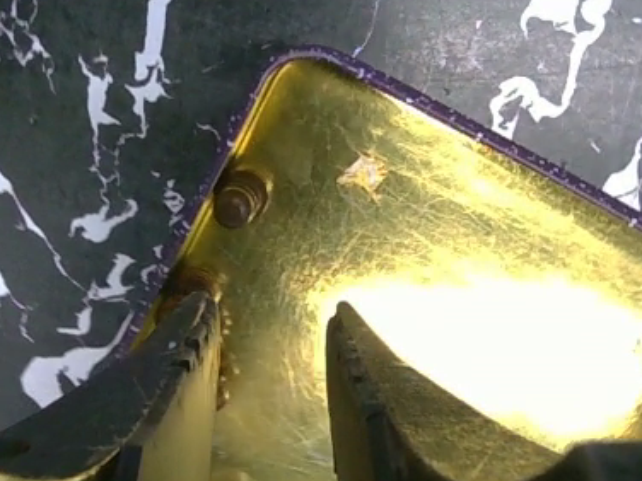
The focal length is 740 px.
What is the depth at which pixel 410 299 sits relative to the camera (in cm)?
22.1

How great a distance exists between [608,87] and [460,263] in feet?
0.215

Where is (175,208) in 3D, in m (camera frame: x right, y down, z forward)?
(-0.045, -0.010, 0.227)

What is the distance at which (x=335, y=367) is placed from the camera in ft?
0.422

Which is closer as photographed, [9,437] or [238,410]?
[9,437]

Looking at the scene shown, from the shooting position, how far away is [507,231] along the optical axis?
0.213 meters

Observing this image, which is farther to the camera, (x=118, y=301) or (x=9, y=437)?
(x=118, y=301)

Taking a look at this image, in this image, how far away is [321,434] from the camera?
9.34 inches

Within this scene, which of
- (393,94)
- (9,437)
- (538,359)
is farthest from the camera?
(538,359)

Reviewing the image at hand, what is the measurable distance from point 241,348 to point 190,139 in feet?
0.218

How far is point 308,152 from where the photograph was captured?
0.209 meters

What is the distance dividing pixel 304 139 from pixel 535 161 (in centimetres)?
6.5

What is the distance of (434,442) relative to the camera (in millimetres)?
78

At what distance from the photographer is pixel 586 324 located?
8.61 inches

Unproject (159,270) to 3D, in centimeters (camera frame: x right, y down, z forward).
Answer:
(-5.0, 0.9, 22.8)

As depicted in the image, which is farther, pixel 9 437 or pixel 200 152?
pixel 200 152

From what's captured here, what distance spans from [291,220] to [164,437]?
0.134 metres

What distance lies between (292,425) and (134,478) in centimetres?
17.3

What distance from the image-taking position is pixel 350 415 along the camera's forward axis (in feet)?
0.330

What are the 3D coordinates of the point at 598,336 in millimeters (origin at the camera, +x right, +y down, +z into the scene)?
(80, 28, 220)

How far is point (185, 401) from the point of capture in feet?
0.336

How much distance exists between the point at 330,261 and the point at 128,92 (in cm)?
7.8

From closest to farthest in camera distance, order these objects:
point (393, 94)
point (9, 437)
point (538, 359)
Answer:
point (9, 437) → point (393, 94) → point (538, 359)
